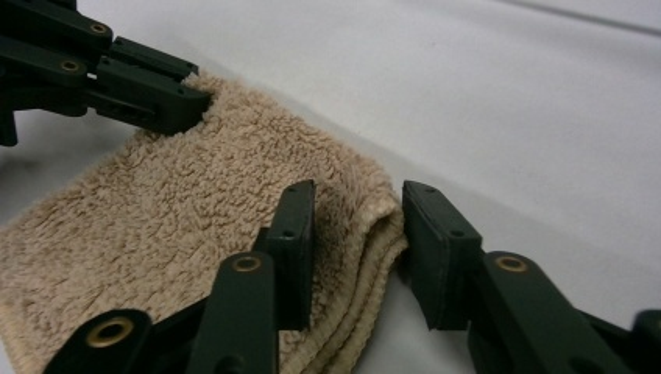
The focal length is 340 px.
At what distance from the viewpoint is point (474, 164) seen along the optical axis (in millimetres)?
117

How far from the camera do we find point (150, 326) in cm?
5.6

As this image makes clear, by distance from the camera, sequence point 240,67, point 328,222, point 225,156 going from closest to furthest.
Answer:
point 328,222
point 225,156
point 240,67

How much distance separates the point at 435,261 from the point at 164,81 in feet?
0.40

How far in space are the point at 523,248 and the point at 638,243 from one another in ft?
0.10

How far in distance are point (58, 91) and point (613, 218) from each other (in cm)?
18.3

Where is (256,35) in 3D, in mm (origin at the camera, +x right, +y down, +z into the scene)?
(-38, -81, 178)

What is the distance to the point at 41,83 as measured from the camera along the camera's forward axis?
11.3 centimetres

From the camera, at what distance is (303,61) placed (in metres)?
0.16

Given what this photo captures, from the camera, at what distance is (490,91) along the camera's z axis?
0.13 m

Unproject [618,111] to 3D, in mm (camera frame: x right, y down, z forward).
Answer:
(96, -25, 112)

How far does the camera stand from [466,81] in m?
0.13

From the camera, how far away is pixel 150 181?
131 millimetres

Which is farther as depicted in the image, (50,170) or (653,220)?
(50,170)

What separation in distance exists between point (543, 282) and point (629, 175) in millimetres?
71

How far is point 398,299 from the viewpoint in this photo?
4.14 inches

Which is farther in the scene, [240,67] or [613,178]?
[240,67]

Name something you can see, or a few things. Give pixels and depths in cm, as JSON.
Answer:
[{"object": "towel", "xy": [180, 203], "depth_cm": 11.8}]
